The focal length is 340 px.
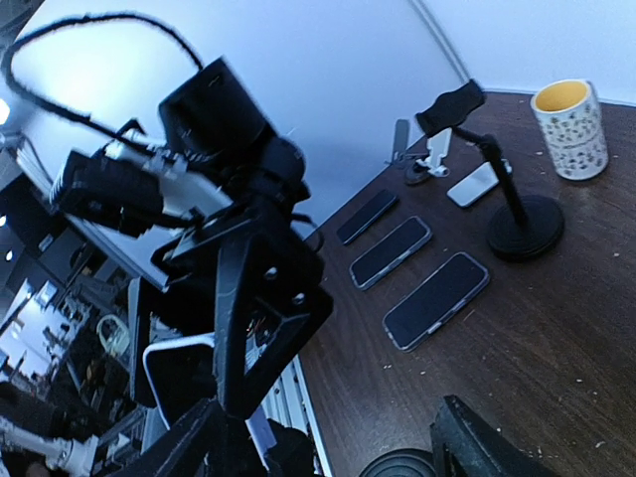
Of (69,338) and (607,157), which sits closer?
(607,157)

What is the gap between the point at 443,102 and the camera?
1.037 ft

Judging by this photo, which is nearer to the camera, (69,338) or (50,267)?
(69,338)

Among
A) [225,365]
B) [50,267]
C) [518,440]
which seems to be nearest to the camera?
[225,365]

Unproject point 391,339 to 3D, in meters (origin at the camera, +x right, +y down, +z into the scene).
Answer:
(0.092, 0.139, 0.435)

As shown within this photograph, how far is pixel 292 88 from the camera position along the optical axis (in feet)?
2.441

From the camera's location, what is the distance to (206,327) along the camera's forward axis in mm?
217

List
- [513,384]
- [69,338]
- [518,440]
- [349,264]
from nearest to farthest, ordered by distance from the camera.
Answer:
[518,440]
[513,384]
[349,264]
[69,338]

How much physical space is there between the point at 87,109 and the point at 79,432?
2777 millimetres

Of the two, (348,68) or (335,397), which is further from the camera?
(348,68)

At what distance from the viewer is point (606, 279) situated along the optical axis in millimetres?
271

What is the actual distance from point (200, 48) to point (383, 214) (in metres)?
0.557

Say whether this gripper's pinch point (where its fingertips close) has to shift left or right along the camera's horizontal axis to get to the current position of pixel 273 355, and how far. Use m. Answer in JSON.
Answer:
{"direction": "left", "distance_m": 0.024}

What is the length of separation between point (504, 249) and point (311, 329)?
1.079 ft

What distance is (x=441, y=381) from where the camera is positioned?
33.9cm

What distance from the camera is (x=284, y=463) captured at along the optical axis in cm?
12.7

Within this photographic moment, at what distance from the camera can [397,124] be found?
65.1 centimetres

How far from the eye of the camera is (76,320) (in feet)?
10.712

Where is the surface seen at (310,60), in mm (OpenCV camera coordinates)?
(-29, -417, 725)

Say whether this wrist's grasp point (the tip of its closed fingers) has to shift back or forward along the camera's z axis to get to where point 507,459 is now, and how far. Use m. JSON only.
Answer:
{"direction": "back", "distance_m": 0.039}

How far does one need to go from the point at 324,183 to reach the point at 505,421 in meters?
0.692

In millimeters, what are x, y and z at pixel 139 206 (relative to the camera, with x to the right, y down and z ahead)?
(-87, -14, 143)

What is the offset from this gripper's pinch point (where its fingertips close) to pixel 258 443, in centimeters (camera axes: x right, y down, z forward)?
(-3.1, 3.9, 3.9)

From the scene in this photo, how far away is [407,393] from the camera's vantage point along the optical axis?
0.356 m

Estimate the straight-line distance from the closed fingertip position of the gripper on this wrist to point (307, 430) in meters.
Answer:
0.376

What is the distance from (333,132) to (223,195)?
2.194 ft

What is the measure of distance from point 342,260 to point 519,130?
1.416 feet
